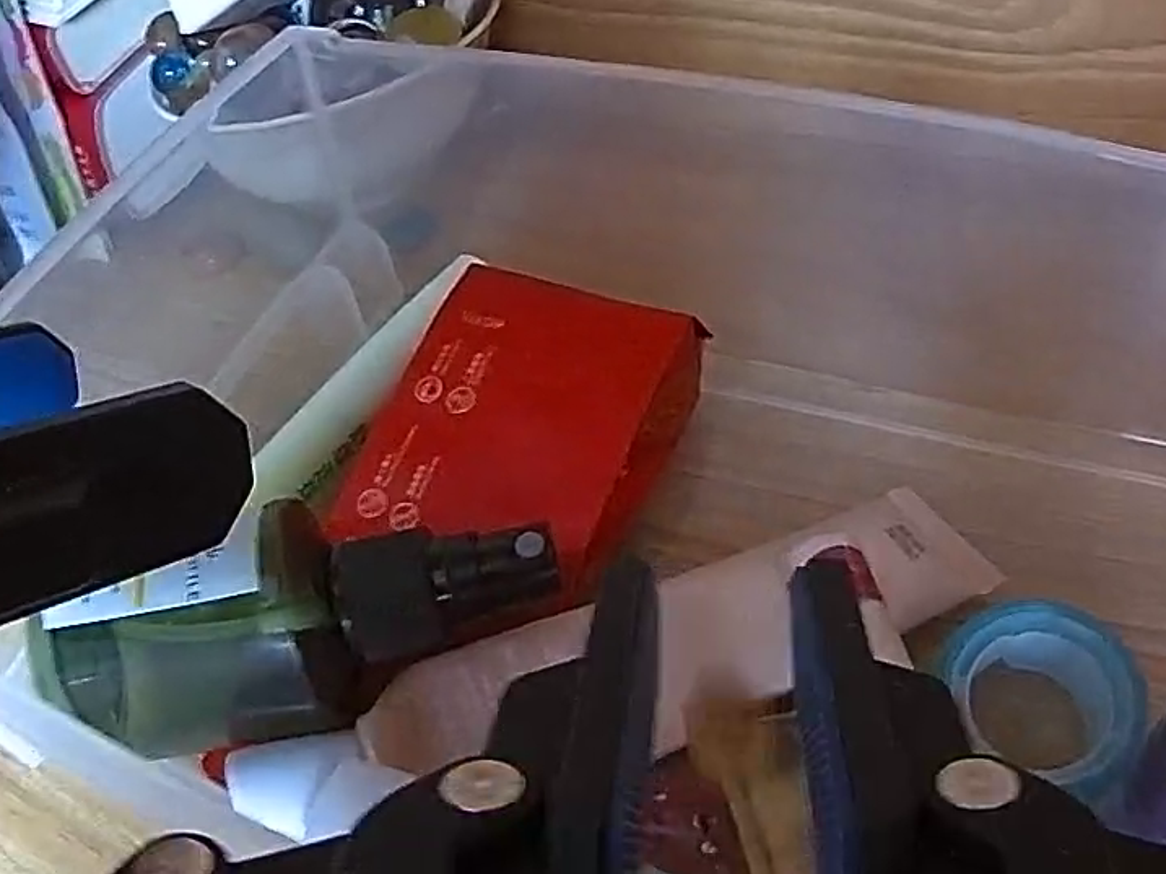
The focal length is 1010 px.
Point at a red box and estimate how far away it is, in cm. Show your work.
Location: (547, 401)
Edge pixels: (389, 397), (664, 465)
Apparent size = sqrt((664 - 389)^2 + (465 - 397)^2) = 283 px
Actual size ≈ 5.9 cm
Distance = focal length * actual size / apparent size = 1010 * 5.9 / 283 = 21.1 cm
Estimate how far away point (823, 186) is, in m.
0.199
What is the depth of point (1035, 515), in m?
0.207
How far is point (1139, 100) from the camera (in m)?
0.276
